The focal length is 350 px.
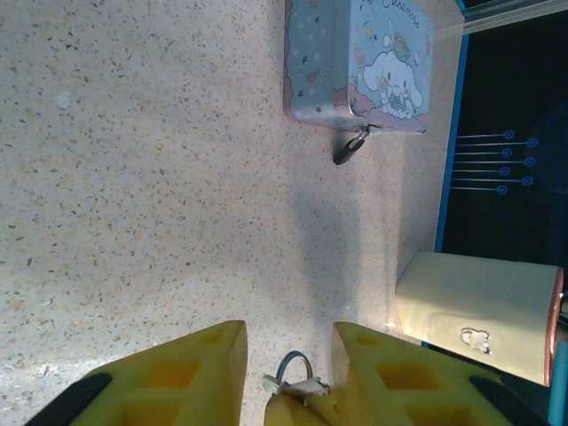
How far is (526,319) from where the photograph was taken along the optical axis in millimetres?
430

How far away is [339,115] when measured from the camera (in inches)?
11.78

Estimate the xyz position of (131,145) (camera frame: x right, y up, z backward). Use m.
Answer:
(-0.102, 0.045, -0.231)

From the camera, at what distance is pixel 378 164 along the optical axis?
0.480 metres

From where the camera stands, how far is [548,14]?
2.142 ft

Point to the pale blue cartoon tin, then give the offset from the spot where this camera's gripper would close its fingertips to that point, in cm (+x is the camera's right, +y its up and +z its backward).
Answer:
(355, 62), offset (5.8, 15.9, -19.2)

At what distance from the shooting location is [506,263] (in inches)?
19.91

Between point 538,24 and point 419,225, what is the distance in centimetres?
46.9

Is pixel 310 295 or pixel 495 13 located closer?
pixel 310 295

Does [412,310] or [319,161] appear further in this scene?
[412,310]

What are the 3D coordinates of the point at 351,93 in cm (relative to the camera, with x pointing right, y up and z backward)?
(5.6, 9.8, -28.5)

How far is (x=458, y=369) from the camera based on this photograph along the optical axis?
6.5cm

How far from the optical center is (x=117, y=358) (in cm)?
23.6

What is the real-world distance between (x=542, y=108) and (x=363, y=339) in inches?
30.13

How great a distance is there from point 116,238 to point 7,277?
6.1 centimetres

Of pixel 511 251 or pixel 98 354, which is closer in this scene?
pixel 98 354

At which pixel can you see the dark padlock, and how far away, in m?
[347, 149], 0.379 m

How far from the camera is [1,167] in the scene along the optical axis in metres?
0.182

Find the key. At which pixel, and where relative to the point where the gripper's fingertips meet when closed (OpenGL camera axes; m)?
(295, 373), offset (0.012, -0.144, -0.288)

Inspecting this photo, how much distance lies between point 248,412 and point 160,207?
0.721ft
